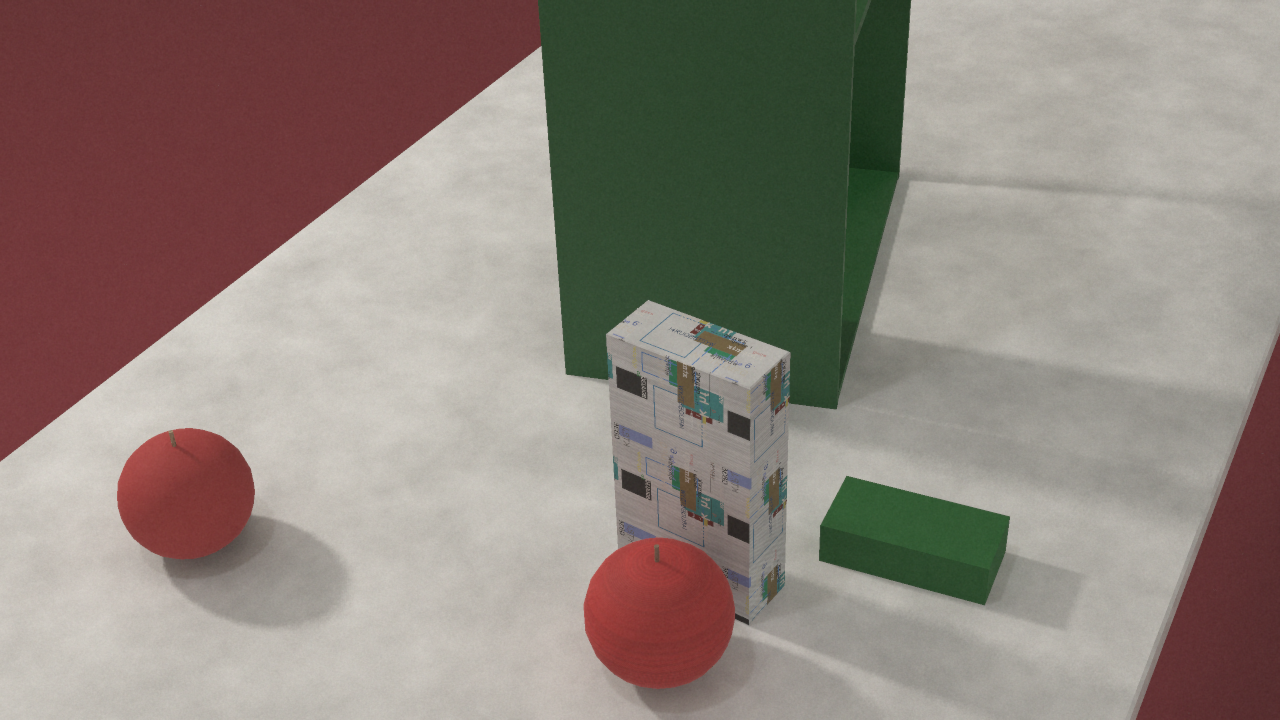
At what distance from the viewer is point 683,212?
0.99m

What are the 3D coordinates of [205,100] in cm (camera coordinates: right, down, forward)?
(-78.4, -46.8, 295.7)

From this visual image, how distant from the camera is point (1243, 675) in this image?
5.758 feet

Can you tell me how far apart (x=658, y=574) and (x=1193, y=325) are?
0.48 meters

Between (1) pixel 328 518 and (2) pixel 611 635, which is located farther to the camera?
(1) pixel 328 518

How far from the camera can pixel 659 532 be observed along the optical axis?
2.959ft

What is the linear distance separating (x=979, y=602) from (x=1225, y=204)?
1.614ft

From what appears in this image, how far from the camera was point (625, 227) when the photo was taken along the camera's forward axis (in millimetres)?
1012

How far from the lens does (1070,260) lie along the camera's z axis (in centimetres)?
118.5

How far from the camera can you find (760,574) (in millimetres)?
887

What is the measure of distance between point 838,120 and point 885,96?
0.33 m

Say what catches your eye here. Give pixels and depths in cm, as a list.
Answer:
- box [702, 445]: 84.4 cm

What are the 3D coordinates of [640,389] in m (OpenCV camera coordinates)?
(0.000, 0.015, 0.851)

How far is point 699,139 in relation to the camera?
0.96 m

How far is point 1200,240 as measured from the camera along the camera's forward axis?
120.1 centimetres

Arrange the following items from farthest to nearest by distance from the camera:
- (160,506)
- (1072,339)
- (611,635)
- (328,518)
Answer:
(1072,339), (328,518), (160,506), (611,635)

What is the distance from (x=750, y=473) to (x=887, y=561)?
5.04 inches

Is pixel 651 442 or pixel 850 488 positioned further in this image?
pixel 850 488
